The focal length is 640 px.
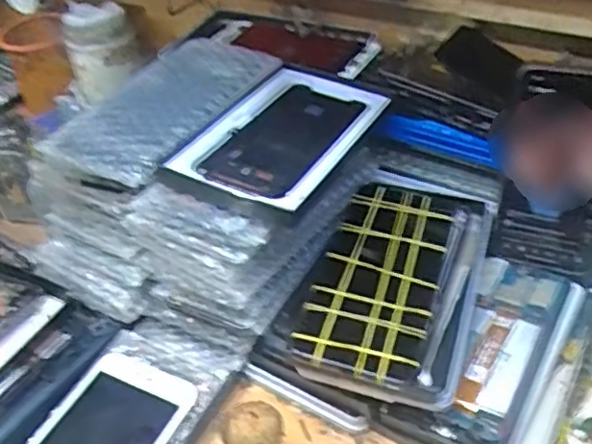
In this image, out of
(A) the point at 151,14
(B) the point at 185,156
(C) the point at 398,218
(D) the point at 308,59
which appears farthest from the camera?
(A) the point at 151,14

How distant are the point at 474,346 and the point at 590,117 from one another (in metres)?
0.169

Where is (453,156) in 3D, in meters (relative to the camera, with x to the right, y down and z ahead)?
(0.120, -0.050, 0.486)

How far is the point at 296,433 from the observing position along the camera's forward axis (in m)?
0.426

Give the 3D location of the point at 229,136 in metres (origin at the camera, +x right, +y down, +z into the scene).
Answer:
(-0.045, -0.057, 0.429)

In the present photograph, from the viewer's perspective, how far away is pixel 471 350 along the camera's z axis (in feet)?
1.382

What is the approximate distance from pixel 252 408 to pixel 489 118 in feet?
0.870

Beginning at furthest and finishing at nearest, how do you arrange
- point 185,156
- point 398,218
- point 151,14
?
point 151,14 → point 398,218 → point 185,156

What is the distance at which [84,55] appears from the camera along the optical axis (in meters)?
0.656

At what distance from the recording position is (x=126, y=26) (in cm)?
63.6

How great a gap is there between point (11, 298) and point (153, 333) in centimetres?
10.6

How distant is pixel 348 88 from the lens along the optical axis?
19.07 inches

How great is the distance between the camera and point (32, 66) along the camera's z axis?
715 millimetres

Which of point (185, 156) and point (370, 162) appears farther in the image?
point (370, 162)

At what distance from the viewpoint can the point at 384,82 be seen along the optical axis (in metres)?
0.507

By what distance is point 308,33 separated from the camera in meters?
0.550

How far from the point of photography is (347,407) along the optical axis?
0.422m

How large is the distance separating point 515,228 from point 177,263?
24.8 centimetres

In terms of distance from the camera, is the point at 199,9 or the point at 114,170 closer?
the point at 114,170

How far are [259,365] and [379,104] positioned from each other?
20.5cm

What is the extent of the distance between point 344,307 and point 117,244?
0.172 metres

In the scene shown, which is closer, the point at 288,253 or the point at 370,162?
the point at 288,253

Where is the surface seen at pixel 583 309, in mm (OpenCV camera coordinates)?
(205, 63, 451)
